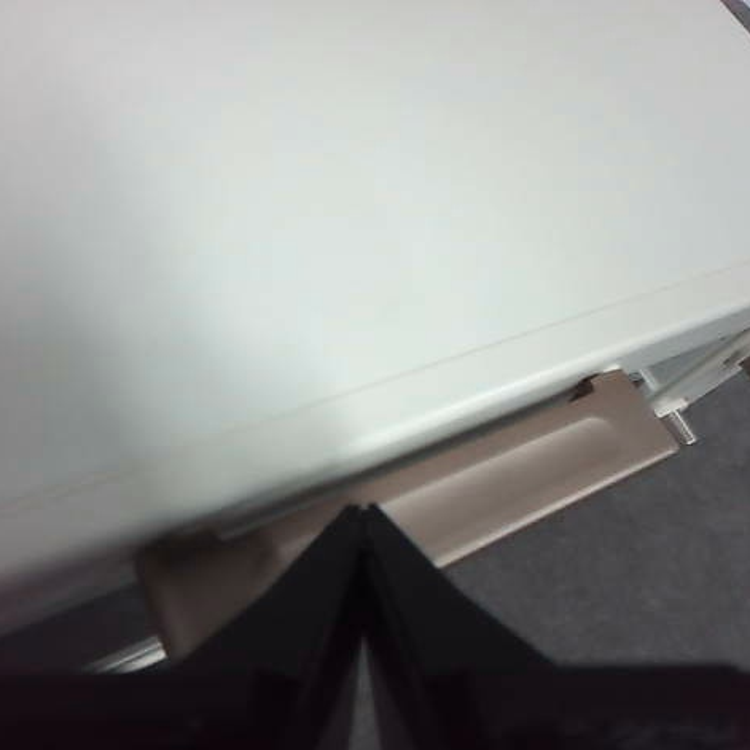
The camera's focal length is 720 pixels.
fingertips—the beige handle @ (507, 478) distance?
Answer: 6.4cm.
